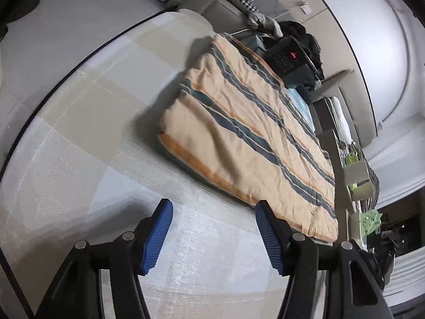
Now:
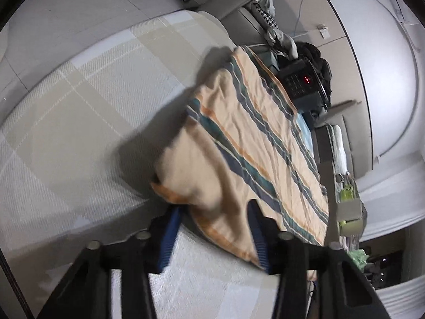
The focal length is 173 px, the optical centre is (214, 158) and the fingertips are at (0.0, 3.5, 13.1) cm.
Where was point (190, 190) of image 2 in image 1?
[186, 139]
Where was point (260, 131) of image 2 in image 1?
[248, 99]
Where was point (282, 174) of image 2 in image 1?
[276, 134]
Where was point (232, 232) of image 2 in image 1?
[231, 175]
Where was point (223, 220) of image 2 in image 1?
[220, 165]
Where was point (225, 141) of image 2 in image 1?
[216, 107]
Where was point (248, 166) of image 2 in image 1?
[240, 125]
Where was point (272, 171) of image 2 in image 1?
[266, 132]
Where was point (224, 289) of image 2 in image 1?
[236, 237]
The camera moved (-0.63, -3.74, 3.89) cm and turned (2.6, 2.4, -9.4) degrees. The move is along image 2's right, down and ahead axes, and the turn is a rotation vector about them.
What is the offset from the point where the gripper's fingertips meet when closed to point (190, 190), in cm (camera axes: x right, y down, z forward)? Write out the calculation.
Match in image 1: (186, 139)
Lens distortion: small
Without the rotation = (186, 139) rotated by (-2.6, -2.4, 9.4) degrees = (182, 142)
Parallax in y = 142 - 190 = -48 px
Pixels from centre = 142 - 158 = -16 px
Depth = (focal length * move down - pixels from centre * move ahead) / parallax = (173 * (-3.74) - (-16) * 3.89) / (-48) = (-647.02 - (-62.24)) / (-48) = -584.78 / (-48) = 12.2 cm
Right of the camera = (x - centre x) * depth / focal length = (190 - 214) * 12.2 / 173 = -1.7 cm
Down from the camera = (y - centre y) * depth / focal length = (190 - 158) * 12.2 / 173 = 2.3 cm
From the fingertips = (right, down, depth) - fingertips = (-1.7, 2.3, 12.2) - (0.0, 3.5, 13.1) = (-1.7, -1.2, -0.9) cm
If I closed now, would that point be between the fingertips? maybe
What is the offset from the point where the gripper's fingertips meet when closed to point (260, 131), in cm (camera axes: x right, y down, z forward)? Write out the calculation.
Match in image 1: (248, 99)
Lens distortion: too large to triangulate
Depth ≈ 26.6 cm
Right of the camera ≈ 7.3 cm
Down from the camera ≈ -4.3 cm
From the fingertips = (right, down, depth) - fingertips = (7.3, -4.3, 26.6) - (0.0, 3.5, 13.1) = (7.3, -7.8, 13.5) cm
If I closed now, would that point be between the fingertips? no
